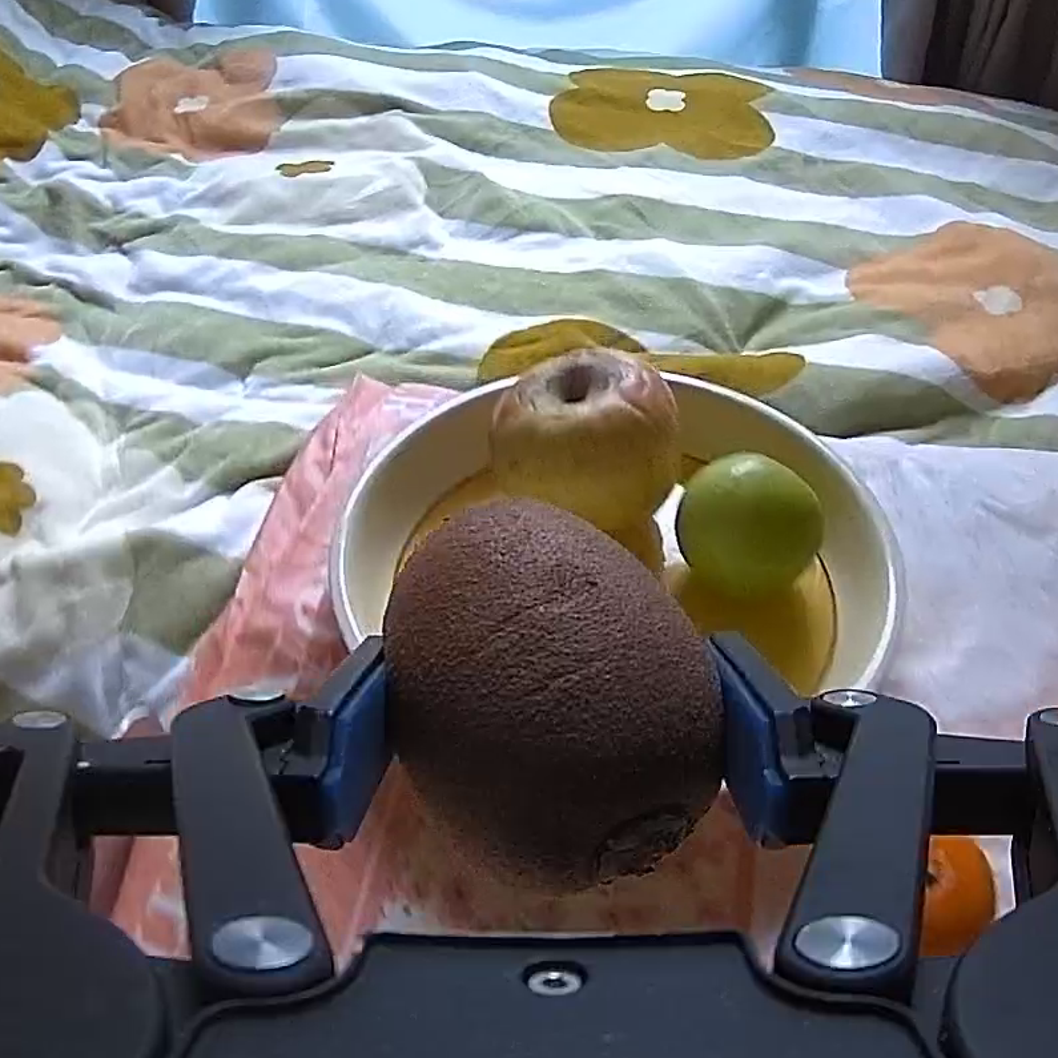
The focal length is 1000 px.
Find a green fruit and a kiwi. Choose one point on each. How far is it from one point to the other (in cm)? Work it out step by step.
Green fruit: at (748, 514), depth ~ 33.3 cm
Kiwi: at (556, 700), depth ~ 12.4 cm
Offset in the image plane ~ 6.6 cm
Depth offset = 33.3 - 12.4 = 20.9 cm
Straight-line distance = sqrt(offset in the image plane**2 + depth offset**2) = sqrt(6.6**2 + 20.9**2) = 21.9 cm
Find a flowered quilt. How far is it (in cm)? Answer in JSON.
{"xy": [31, 268], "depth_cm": 87.5}
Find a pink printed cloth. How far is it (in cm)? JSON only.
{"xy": [401, 880], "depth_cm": 27.5}
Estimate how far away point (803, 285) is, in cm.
88.7
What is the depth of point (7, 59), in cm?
108.1
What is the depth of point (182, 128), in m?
1.097
